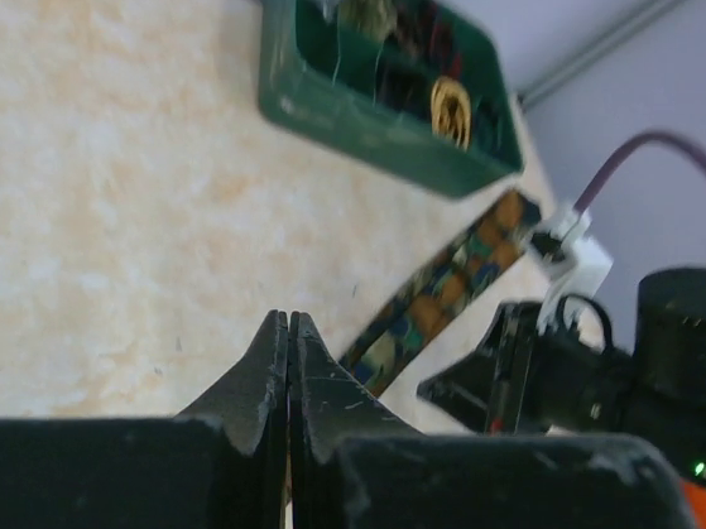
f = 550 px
The spot at pixel <52, 86> lies at roughly three hundred ninety-eight millimetres from the camera.
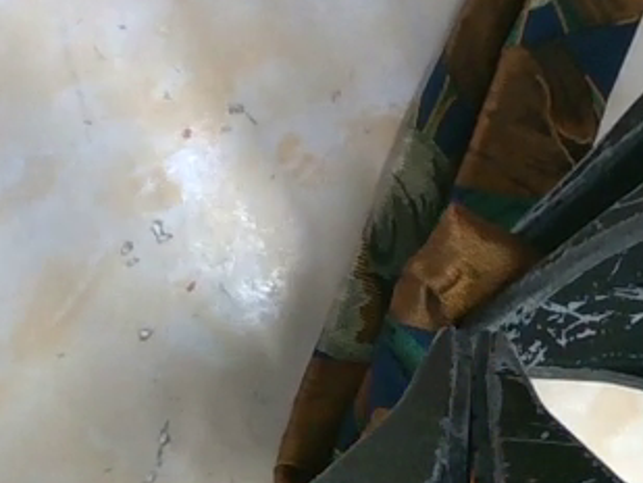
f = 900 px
The spot at pixel <352, 352> lies at roughly one hundred eighty-eight millimetres from the camera.
